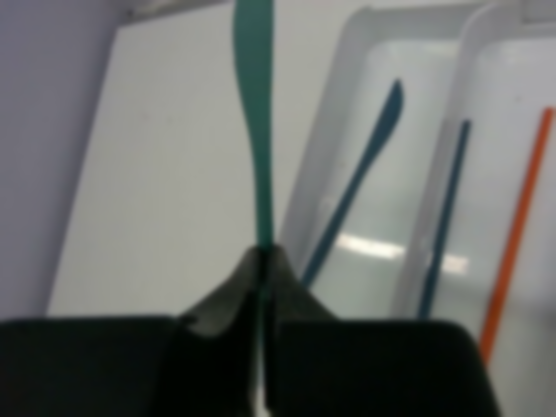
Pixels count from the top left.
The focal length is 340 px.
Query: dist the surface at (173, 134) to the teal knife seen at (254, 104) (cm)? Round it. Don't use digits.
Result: thirty centimetres
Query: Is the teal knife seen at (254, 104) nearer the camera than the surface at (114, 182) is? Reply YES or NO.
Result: YES
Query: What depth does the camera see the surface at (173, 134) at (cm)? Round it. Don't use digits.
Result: forty centimetres
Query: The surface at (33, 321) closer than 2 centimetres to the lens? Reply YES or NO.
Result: NO
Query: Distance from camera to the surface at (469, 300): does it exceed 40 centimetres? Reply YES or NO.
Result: NO
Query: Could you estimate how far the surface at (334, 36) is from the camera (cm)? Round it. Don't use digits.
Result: twenty-nine centimetres
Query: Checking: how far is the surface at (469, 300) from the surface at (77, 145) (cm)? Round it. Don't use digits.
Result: fifty-three centimetres
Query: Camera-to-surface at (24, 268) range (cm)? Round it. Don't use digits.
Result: forty-eight centimetres
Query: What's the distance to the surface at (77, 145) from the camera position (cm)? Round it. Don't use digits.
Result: fifty-one centimetres
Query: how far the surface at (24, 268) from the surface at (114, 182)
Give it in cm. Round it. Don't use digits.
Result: nineteen centimetres
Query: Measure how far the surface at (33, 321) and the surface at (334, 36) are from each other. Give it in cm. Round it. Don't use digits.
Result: thirty-one centimetres
